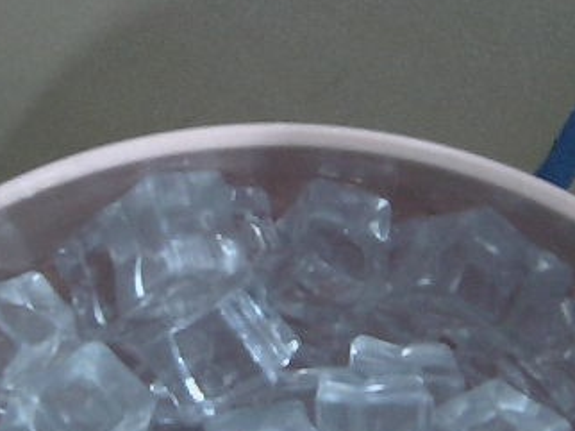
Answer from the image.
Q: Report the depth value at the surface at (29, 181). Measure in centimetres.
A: That's 12.7 centimetres.
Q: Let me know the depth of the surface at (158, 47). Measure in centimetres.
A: Roughly 22.1 centimetres from the viewpoint.
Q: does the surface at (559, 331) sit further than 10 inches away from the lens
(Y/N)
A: N
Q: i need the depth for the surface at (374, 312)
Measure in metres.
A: About 0.183 metres from the camera.
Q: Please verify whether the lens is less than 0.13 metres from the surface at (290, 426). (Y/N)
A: N
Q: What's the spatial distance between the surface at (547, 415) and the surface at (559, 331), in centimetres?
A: My estimate is 1.8 centimetres.
